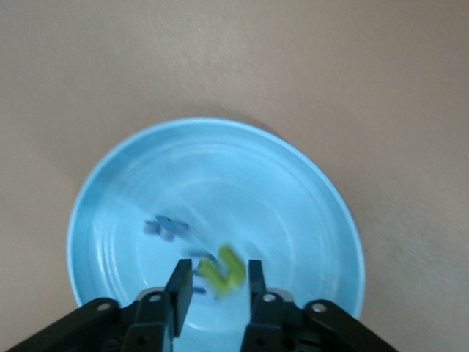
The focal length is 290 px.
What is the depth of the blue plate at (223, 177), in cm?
19.1
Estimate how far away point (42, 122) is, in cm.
21.7
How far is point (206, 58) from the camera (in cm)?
19.2
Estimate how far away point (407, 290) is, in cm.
19.5
